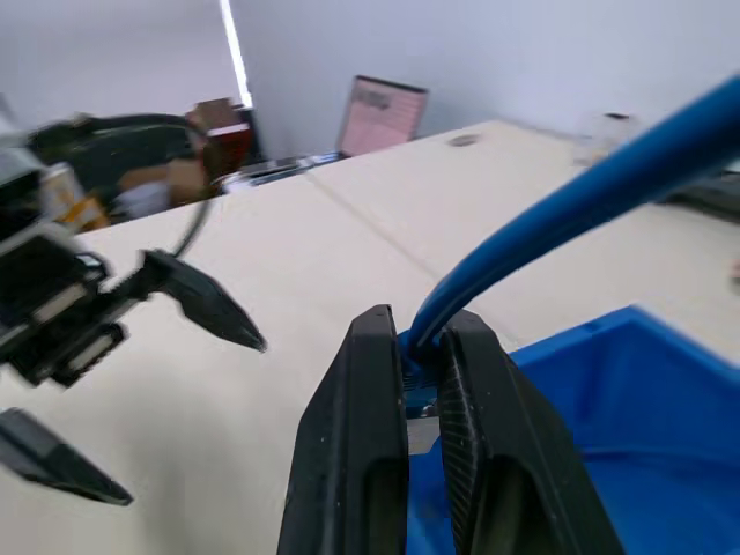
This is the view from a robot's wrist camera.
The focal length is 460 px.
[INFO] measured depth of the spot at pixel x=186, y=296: 20.9 centimeters
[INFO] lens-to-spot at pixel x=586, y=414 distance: 25.0 centimeters
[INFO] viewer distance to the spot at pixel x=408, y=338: 8.1 centimeters
